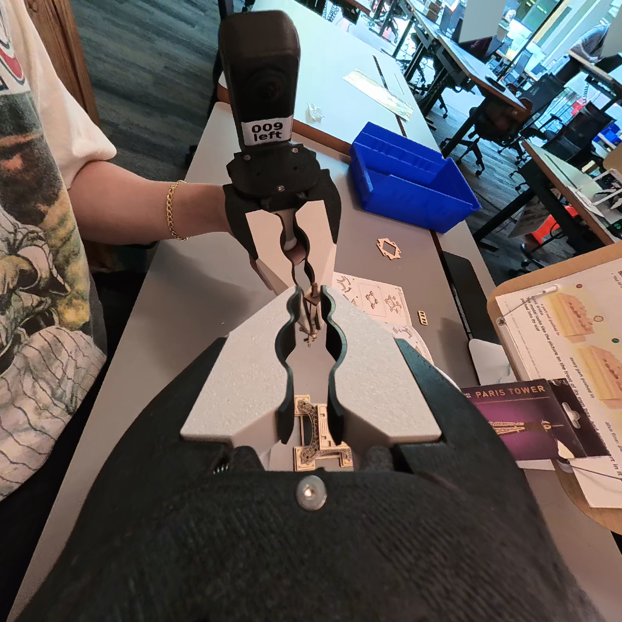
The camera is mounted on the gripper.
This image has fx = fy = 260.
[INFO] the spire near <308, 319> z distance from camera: 18.3 centimetres
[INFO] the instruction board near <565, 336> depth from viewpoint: 36.8 centimetres
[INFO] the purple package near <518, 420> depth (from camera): 33.4 centimetres
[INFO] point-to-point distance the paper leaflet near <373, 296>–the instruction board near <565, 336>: 27.7 centimetres
